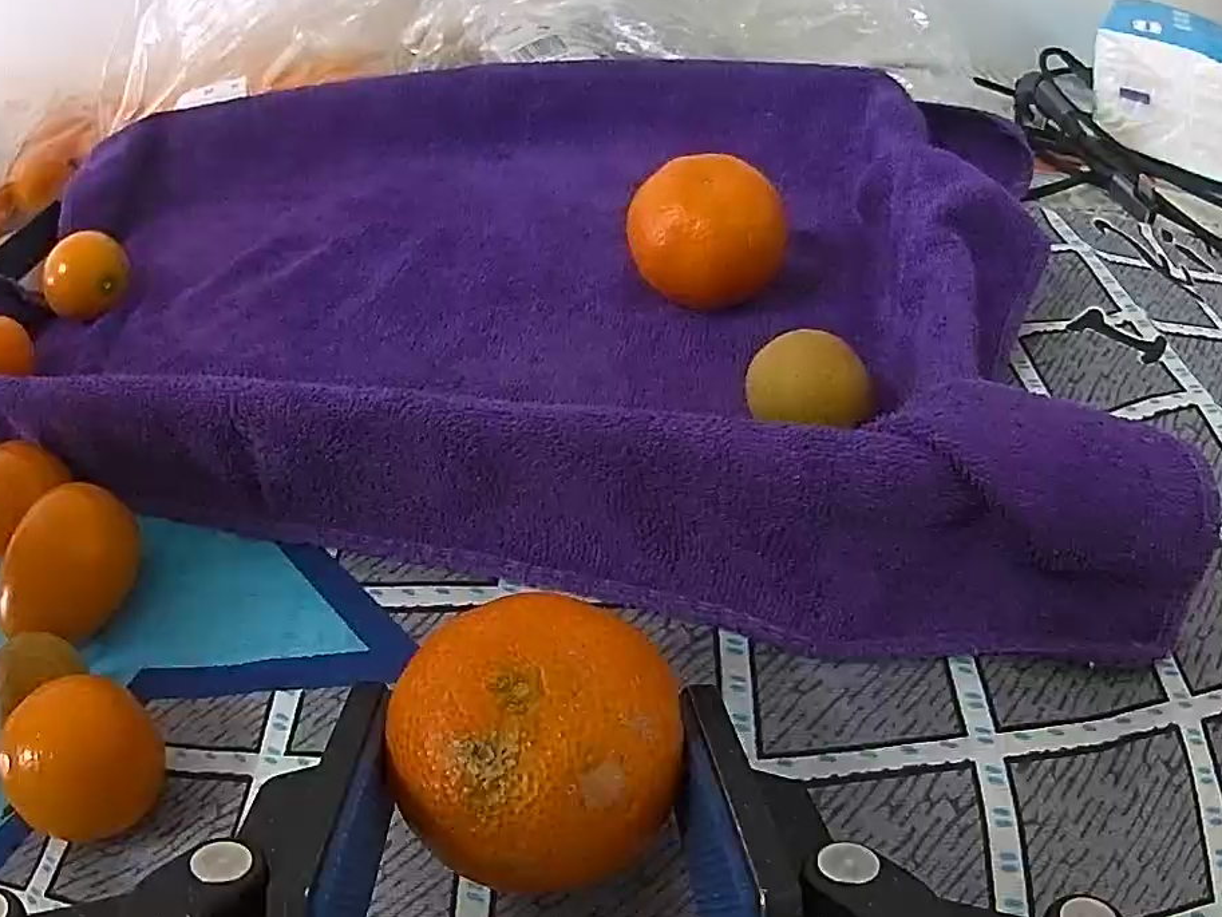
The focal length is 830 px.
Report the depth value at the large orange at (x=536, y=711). 9.4cm
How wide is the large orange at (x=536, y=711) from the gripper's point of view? 3.7cm
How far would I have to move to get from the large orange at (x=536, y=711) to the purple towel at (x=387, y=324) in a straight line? 16.0cm
